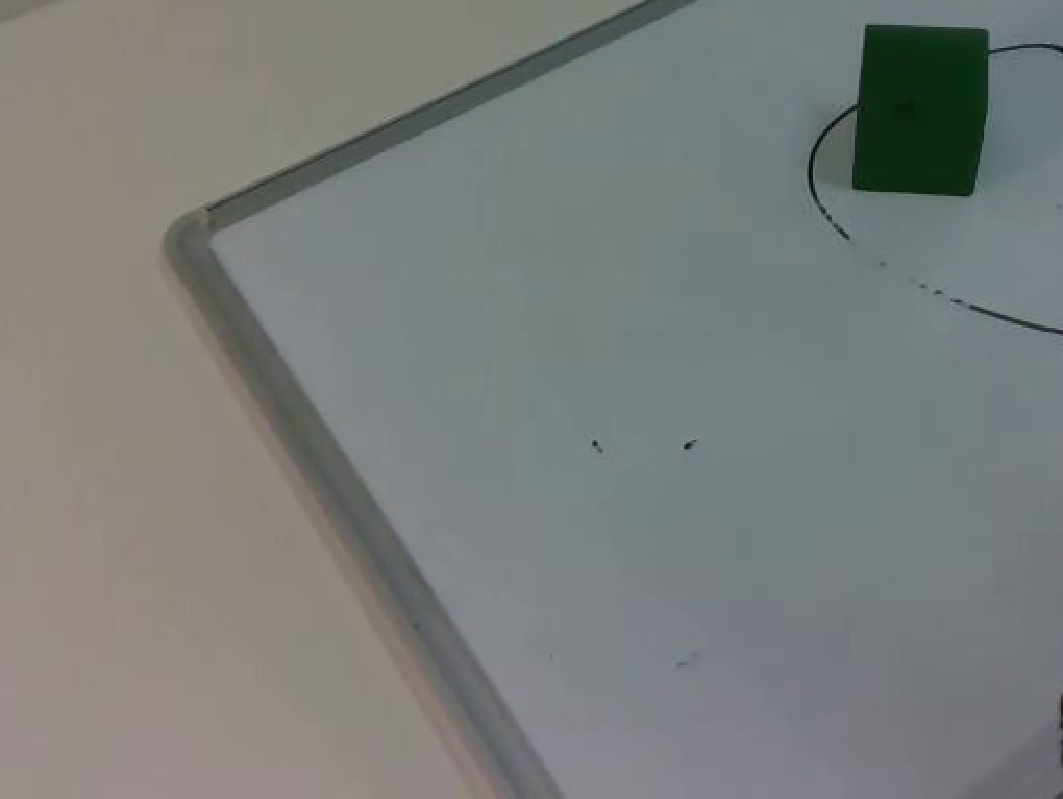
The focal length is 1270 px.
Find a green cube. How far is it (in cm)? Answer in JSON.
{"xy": [926, 74], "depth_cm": 50.4}
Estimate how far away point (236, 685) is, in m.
0.412
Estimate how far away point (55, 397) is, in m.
0.495
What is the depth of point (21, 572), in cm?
44.5
